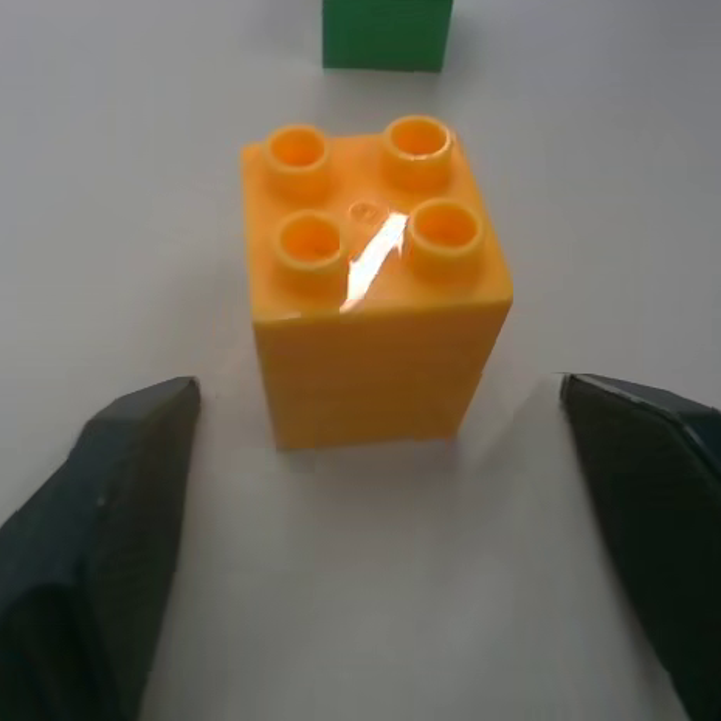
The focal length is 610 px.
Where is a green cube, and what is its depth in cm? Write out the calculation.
Pixel: (371, 31)
Edges: (323, 31), (447, 34)
Size in pixels = sqrt((447 - 323)**2 + (34 - 31)**2) = 124 px
Physical size ~ 2.9 cm
Depth = focal length * physical size / size in pixels = 610 * 2.9 / 124 = 14.3 cm
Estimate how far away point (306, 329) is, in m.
0.073
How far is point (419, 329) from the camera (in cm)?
7.5
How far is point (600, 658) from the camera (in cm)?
8.1
